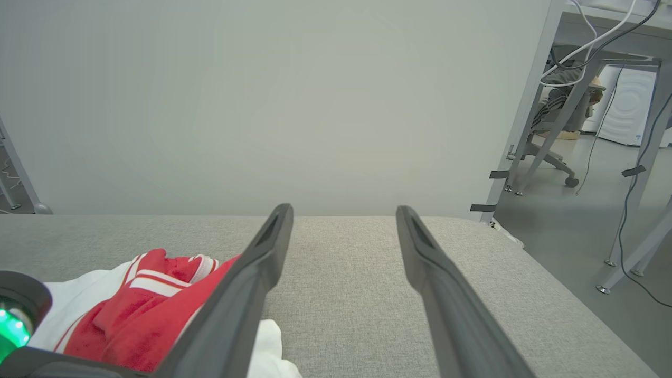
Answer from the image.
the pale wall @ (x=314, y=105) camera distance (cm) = 53.3
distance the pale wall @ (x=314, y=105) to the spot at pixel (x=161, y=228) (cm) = 35.2
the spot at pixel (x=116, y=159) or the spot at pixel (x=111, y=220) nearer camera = spot at pixel (x=111, y=220)
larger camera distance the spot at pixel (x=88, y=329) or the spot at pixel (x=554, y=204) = spot at pixel (x=554, y=204)
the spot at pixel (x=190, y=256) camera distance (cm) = 32.1
